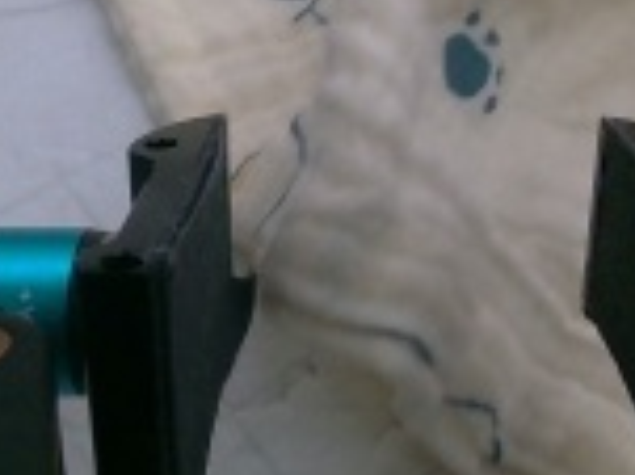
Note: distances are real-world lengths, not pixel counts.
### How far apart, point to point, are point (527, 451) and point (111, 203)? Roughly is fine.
8 cm

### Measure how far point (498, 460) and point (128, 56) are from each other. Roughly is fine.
9 cm or so.

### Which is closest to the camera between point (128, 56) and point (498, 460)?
Point (498, 460) sits closer.

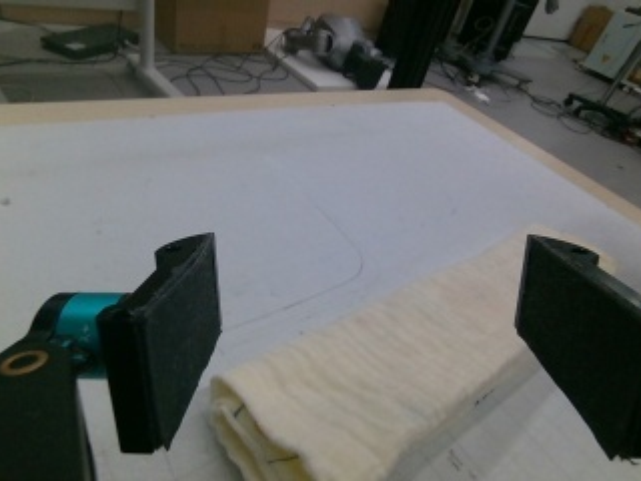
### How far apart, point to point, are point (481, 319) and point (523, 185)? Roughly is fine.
26 cm

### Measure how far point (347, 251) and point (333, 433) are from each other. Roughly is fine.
15 cm or so.

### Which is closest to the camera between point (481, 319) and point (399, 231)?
Point (481, 319) sits closer.

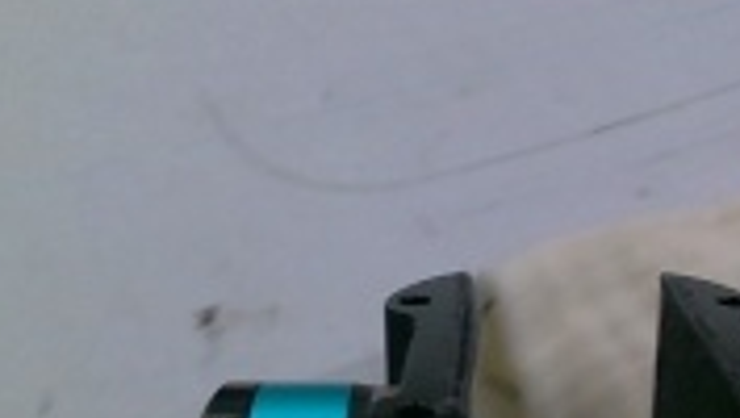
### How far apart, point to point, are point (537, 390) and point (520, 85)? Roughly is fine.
8 cm

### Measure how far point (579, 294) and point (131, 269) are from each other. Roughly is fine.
7 cm or so.

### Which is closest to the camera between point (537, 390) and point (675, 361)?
Point (675, 361) sits closer.

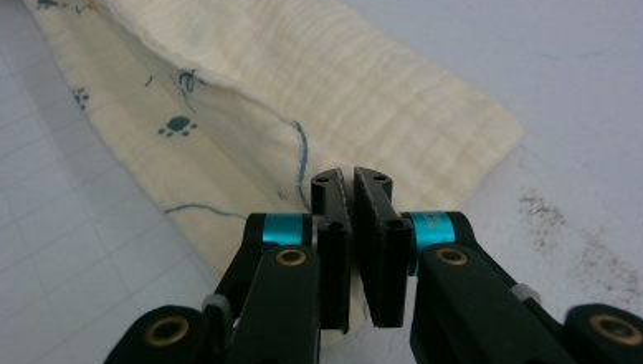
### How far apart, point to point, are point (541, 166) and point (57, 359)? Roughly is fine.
20 cm

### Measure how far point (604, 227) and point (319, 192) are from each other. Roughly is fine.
12 cm or so.

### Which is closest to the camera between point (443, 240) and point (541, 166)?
Point (443, 240) sits closer.

